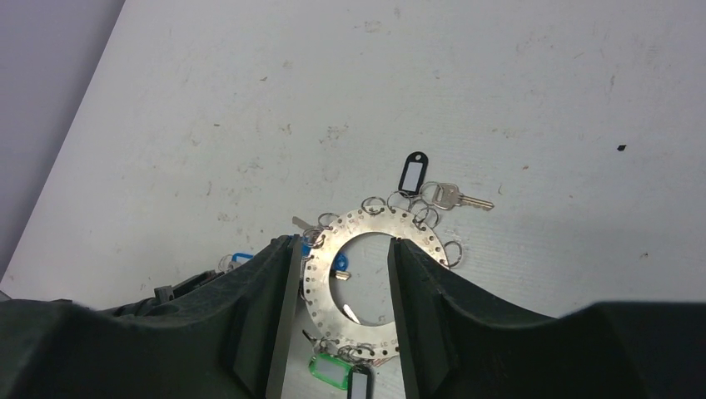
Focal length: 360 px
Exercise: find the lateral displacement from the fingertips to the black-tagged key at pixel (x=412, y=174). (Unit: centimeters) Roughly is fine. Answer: right 6 centimeters
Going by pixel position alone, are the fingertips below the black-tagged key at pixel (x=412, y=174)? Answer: yes
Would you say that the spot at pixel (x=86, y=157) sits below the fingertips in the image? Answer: no
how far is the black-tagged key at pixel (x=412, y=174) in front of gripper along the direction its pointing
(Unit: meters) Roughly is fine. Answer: 0.16 meters
